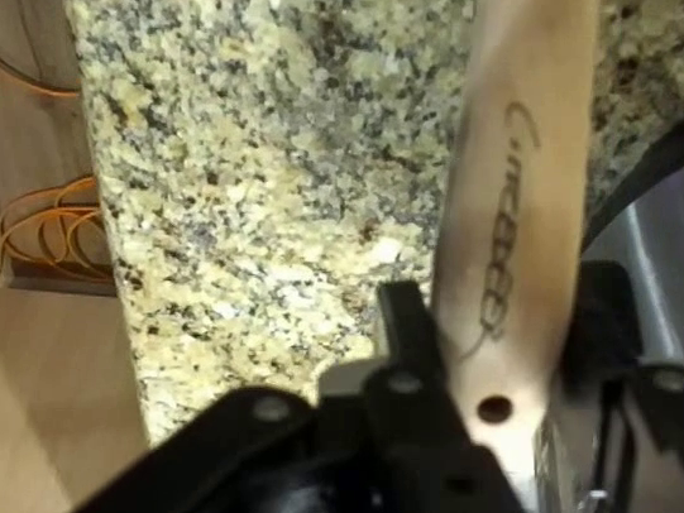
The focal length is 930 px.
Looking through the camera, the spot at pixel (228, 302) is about 470 millimetres away.
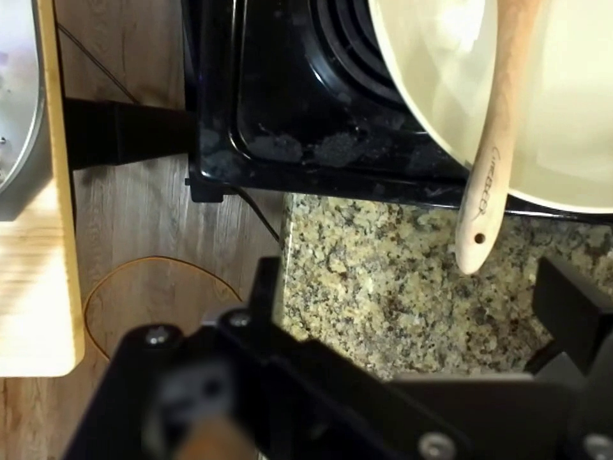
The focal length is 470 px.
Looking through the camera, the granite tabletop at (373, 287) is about 417 millimetres away.
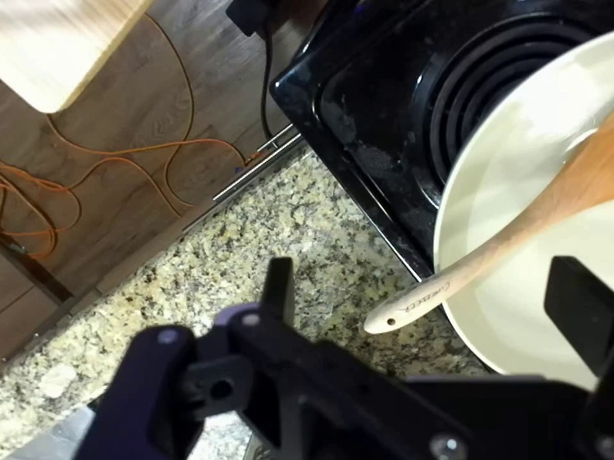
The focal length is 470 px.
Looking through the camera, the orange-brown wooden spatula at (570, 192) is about 323 millimetres away.
